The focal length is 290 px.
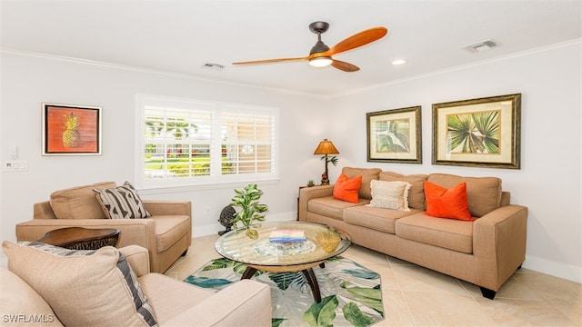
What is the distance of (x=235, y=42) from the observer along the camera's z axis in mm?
2777

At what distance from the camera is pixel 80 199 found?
8.70 feet

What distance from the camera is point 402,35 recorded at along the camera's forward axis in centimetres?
265

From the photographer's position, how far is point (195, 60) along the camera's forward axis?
3340 mm

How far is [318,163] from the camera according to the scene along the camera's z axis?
546cm

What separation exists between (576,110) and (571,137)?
262 millimetres

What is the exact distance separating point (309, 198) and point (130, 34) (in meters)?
2.98

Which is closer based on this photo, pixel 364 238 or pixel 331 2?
pixel 331 2

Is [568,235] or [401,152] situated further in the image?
[401,152]

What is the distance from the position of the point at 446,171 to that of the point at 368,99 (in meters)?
1.71

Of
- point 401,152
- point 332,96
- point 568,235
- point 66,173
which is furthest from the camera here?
point 332,96

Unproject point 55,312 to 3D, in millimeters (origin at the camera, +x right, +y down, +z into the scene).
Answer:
(-811, 516, 984)

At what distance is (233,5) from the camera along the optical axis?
2096 mm

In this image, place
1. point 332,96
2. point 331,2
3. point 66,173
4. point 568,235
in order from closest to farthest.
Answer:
point 331,2 < point 568,235 < point 66,173 < point 332,96

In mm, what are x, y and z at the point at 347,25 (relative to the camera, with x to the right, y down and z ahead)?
(481, -1166, 2412)

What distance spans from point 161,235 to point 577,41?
14.1 feet

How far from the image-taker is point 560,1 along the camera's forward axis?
80.0 inches

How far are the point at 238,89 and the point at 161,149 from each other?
4.85 feet

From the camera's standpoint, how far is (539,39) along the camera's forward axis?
2709 mm

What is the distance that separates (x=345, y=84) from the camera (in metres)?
4.56

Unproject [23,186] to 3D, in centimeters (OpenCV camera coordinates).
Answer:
(-291, 25, 310)

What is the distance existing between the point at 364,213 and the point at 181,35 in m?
2.71
